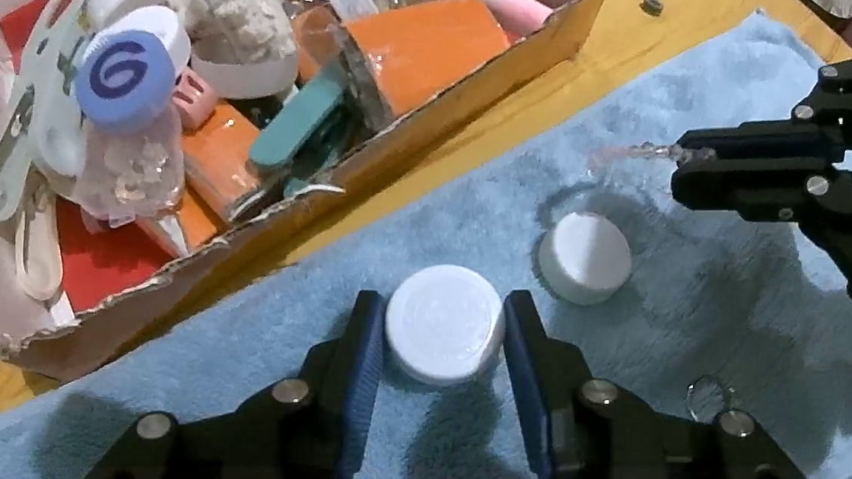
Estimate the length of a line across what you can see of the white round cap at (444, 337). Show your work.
Real size ≈ 3.2 cm
Endpoints: (444, 264), (444, 388)
Size in the image = 388 - 264 = 124 px
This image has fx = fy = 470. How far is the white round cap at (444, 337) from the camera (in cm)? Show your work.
Depth = focal length * real size / size in the image = 470 * 3.2 / 124 = 12.1 cm
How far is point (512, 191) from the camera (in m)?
0.173
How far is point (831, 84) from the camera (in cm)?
12.1
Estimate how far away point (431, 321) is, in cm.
11.3
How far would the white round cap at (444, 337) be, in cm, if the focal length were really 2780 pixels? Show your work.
Depth = focal length * real size / size in the image = 2780 * 3.2 / 124 = 71.7 cm
